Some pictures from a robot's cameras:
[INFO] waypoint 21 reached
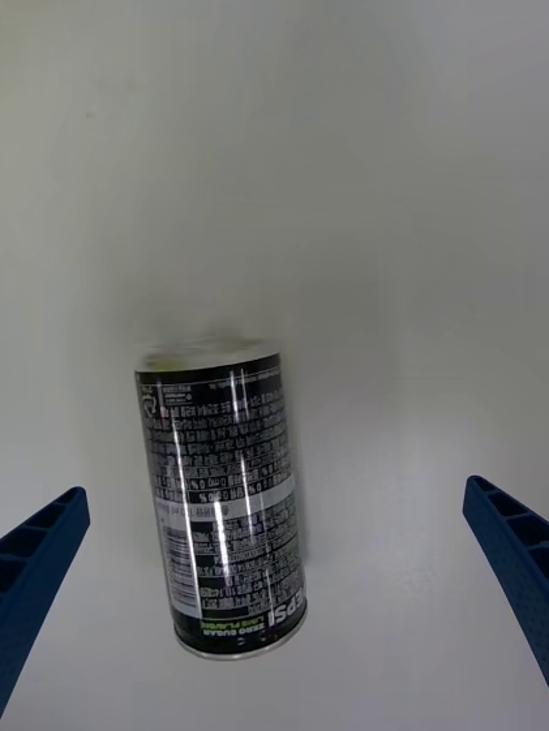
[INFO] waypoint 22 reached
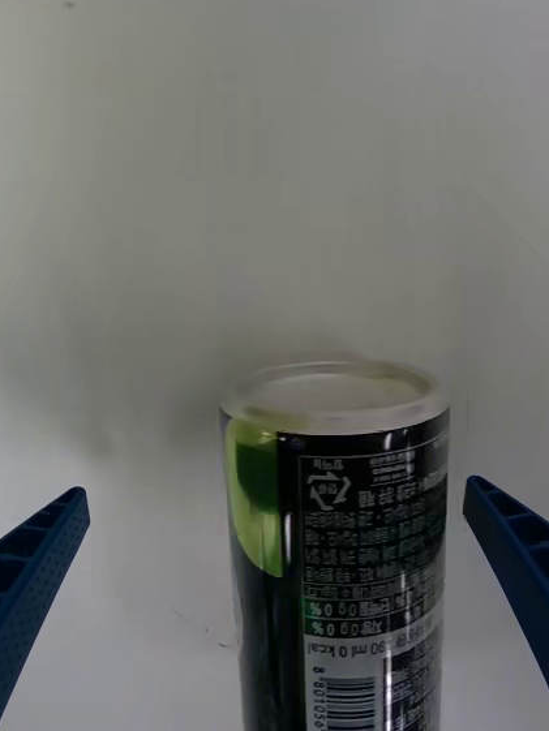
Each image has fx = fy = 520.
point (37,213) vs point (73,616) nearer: point (37,213)
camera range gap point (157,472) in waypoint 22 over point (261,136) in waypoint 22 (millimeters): 24
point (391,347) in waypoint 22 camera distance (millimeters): 145
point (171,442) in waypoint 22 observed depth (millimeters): 158
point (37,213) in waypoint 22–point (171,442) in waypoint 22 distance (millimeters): 78
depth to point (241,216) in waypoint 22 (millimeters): 141
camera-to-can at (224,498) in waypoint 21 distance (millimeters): 168
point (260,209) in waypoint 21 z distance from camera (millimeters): 203
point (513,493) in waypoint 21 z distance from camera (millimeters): 203
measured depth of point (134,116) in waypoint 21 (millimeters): 206
